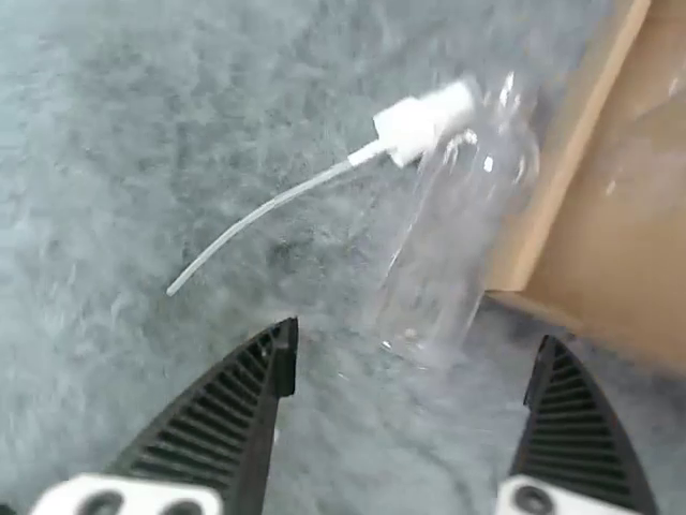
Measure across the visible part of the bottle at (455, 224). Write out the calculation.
True size ≈ 13.1 cm
Edges: (401, 355), (518, 76)
Size in the image = √((518 - 401)² + (355 - 76)²) = 303 px
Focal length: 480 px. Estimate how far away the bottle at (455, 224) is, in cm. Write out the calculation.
Depth = focal length × true size / size in the image = 480 × 13.1 / 303 = 20.8 cm
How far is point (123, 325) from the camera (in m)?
0.222
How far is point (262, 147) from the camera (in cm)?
22.1
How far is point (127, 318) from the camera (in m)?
0.222
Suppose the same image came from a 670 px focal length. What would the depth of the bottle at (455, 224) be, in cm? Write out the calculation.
Depth = focal length × true size / size in the image = 670 × 13.1 / 303 = 29.0 cm
